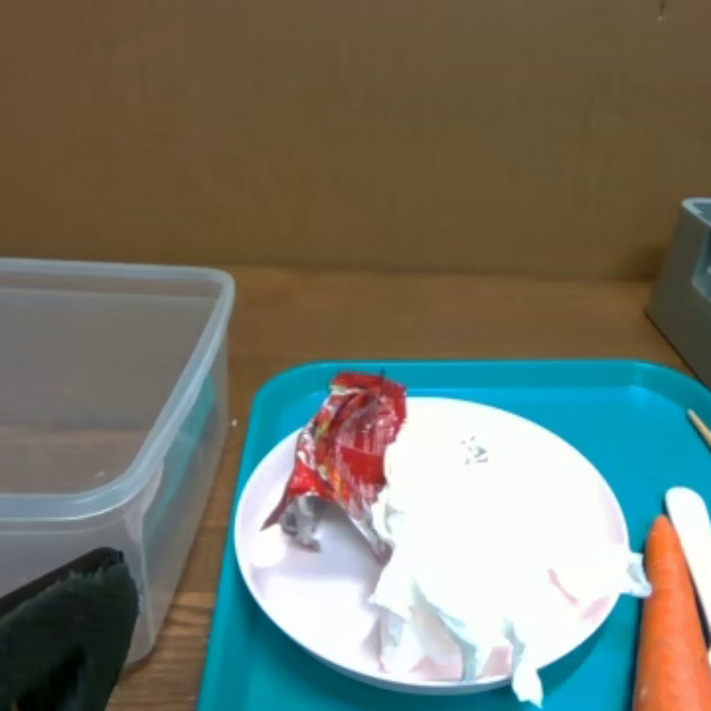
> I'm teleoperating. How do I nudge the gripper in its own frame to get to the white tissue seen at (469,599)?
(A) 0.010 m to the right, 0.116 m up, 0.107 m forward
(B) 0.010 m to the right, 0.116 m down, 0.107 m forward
(B)
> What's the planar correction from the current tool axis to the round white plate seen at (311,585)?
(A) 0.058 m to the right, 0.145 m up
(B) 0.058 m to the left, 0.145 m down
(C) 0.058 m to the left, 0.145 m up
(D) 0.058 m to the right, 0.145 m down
(B)
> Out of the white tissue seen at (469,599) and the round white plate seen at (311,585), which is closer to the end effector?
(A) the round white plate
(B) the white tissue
(B)
